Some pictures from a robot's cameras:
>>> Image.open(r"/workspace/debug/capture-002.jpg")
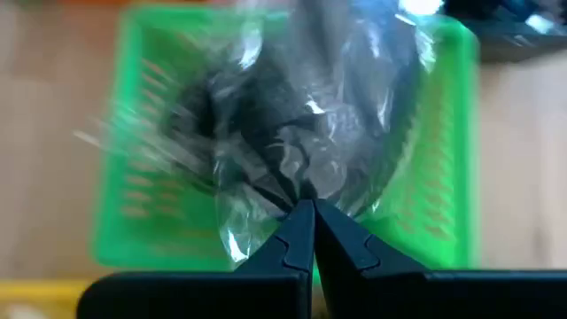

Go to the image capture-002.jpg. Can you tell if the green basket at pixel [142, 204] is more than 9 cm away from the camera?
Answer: yes
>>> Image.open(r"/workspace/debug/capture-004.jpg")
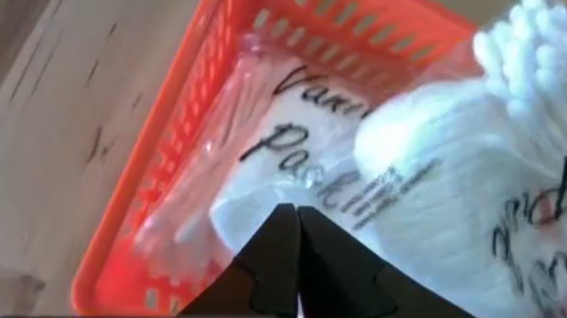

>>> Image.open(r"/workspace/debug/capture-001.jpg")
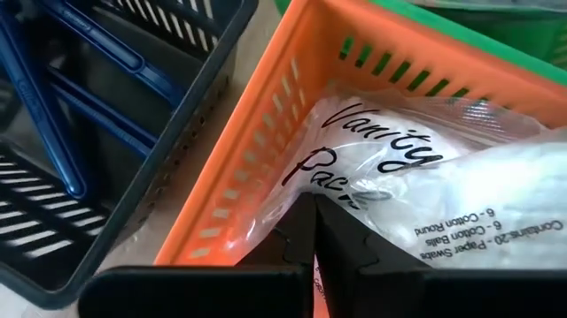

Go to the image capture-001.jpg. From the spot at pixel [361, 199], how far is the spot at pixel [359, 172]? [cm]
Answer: approx. 0.9 cm
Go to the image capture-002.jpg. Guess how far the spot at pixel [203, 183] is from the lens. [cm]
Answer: approx. 12.6 cm
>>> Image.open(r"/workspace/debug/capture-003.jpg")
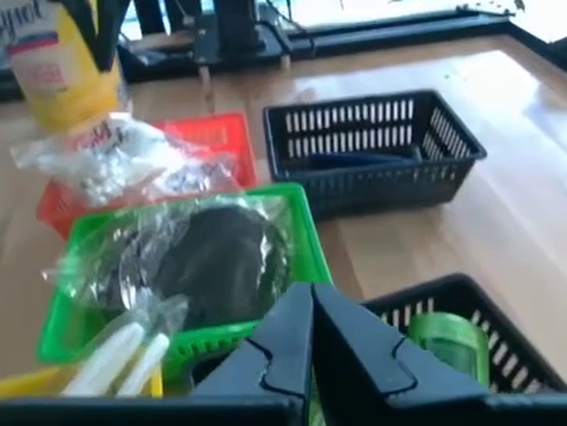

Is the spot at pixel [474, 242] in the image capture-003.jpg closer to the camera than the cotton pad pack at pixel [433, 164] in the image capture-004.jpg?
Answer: no
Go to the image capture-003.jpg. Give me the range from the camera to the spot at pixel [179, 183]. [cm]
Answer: approx. 32.2 cm
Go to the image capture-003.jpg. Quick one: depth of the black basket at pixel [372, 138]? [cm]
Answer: approx. 42.3 cm
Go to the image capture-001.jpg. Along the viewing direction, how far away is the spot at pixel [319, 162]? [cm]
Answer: approx. 10.2 cm
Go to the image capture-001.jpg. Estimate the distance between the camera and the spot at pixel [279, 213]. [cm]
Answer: approx. 10.3 cm
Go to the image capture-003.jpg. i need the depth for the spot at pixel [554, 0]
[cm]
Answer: approx. 331.6 cm
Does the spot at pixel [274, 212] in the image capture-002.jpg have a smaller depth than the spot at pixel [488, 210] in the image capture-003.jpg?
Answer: yes
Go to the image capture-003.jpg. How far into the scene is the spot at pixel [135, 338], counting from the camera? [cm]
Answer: approx. 19.5 cm
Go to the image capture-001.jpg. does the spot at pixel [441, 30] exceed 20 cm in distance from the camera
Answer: no
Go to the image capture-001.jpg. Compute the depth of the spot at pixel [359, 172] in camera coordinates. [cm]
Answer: approx. 9.6 cm
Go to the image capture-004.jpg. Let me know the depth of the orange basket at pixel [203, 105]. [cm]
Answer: approx. 13.2 cm
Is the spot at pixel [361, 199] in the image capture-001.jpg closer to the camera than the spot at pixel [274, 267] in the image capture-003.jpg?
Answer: yes
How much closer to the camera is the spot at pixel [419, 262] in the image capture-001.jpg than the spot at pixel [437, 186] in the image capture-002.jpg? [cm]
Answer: 6.7 cm
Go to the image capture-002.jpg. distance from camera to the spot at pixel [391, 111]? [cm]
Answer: approx. 12.4 cm
